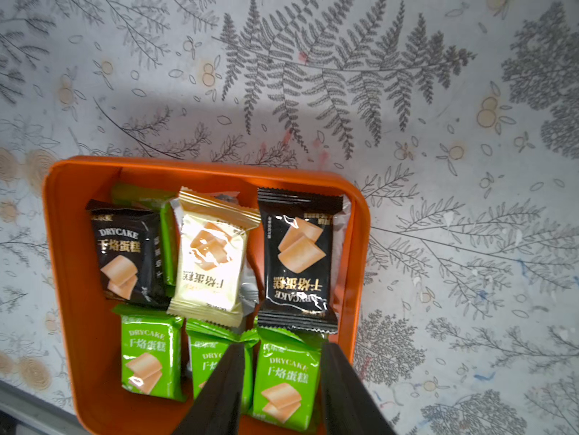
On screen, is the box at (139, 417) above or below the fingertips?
In the picture, the box at (139, 417) is below the fingertips.
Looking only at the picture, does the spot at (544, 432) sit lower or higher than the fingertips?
The spot at (544, 432) is lower in the picture.
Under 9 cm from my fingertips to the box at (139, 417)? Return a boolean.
False
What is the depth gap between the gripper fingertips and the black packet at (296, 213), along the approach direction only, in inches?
2.7 in along the approach axis.
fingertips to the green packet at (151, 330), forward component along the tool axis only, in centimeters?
The green packet at (151, 330) is 6.1 cm ahead.
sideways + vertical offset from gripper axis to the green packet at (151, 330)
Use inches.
The gripper should go 3.8 in left and 2.3 in down.
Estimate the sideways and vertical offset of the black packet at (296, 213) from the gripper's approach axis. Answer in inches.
The in-plane displacement from the gripper axis to the black packet at (296, 213) amounts to 0.3 in right and 1.0 in up.
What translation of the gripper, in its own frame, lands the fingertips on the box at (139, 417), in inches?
The fingertips will meet the box at (139, 417) after a gripper-frame move of 4.2 in left, 4.6 in down and 1.4 in forward.
